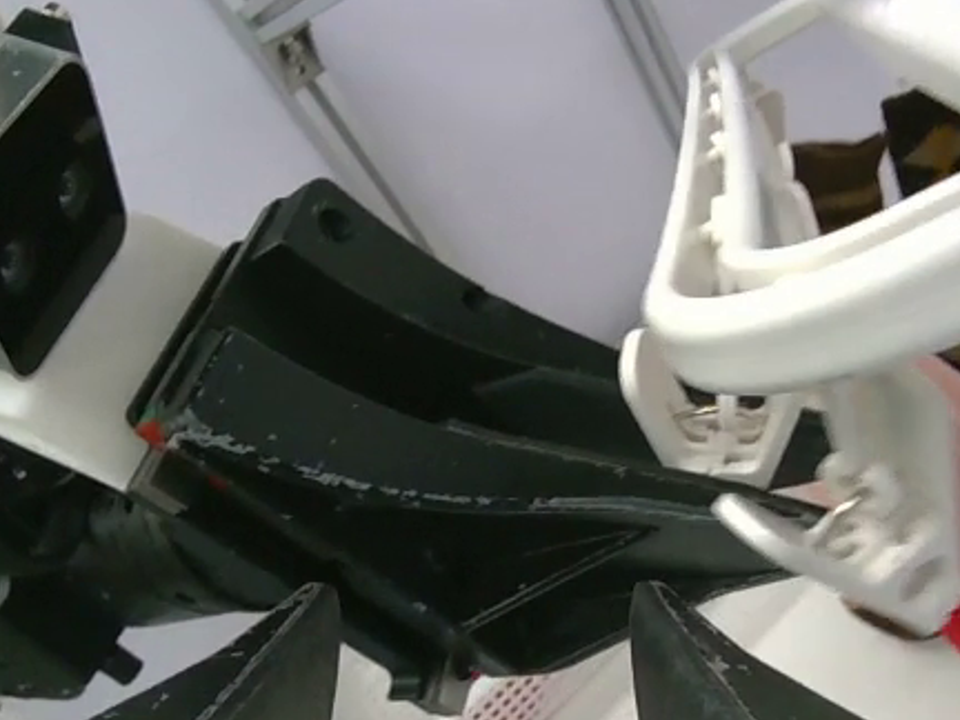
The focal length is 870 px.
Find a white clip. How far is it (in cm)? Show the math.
Position in the image: (885, 547)
Opposite edges: (815, 579), (950, 435)
Size in the image = sqrt((950 - 815)^2 + (579 - 435)^2) = 197 px
Real size ≈ 3.0 cm
Depth = focal length * real size / size in the image = 870 * 3.0 / 197 = 13.2 cm
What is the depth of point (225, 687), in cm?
9.7
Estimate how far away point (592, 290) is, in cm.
93.6
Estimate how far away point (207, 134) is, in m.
0.691
